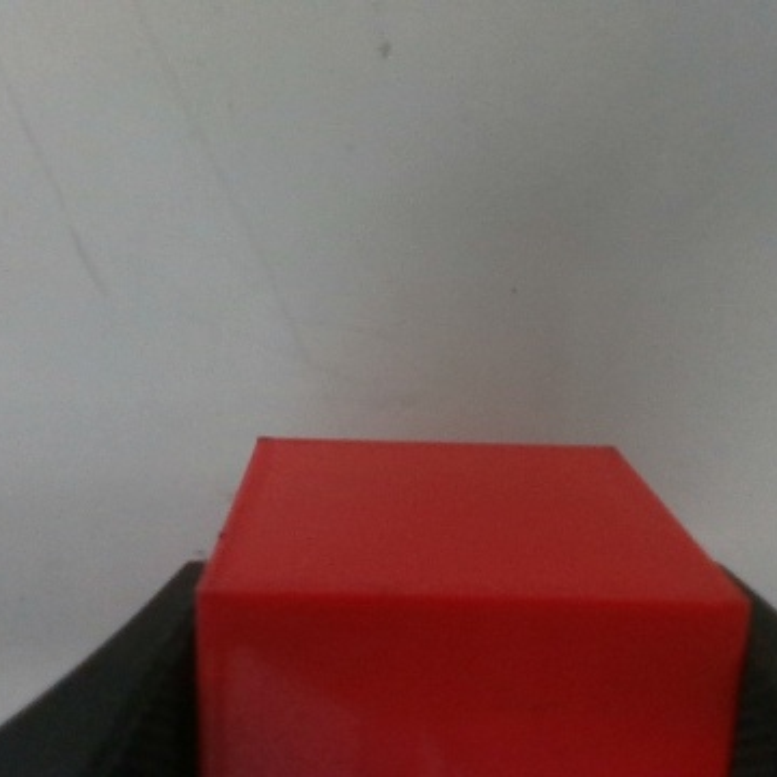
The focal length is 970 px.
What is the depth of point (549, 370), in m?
0.162
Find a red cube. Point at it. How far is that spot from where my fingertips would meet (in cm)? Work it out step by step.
Where the fingertips would meet: pixel (443, 646), depth ~ 11.9 cm
Red cube: pixel (471, 618), depth ~ 9.5 cm
Forward = object depth - fingertip depth = 9.5 - 11.9 = -2.4 cm
Right of the fingertips ~ 0.1 cm
Down from the fingertips ~ -0.9 cm
Straight-line distance = sqrt(forward**2 + right**2 + down**2) = sqrt((-2.4)**2 + 0.1**2 + (-0.9)**2) = 2.6 cm
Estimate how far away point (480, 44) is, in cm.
14.9
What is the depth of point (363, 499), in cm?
11.8
